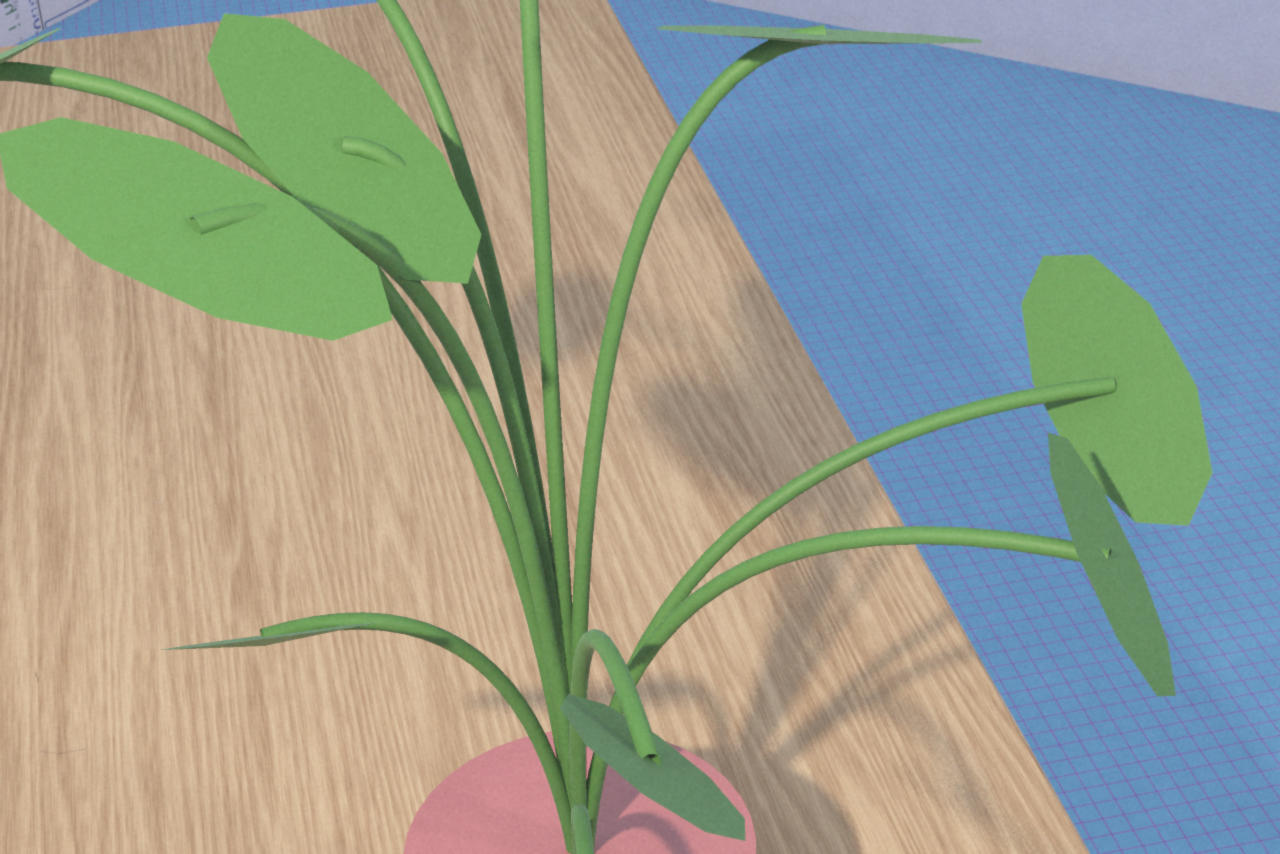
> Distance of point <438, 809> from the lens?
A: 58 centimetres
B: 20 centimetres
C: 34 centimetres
A
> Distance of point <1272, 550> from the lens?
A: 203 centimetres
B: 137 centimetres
A
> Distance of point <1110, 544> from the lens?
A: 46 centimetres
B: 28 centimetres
A
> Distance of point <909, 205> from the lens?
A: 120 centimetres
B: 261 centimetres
B
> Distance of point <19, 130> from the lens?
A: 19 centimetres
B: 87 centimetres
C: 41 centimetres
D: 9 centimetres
C
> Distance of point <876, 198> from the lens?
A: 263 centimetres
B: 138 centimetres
A
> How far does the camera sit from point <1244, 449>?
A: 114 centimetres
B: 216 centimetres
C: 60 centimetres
B
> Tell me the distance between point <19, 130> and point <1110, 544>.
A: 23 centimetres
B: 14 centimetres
A
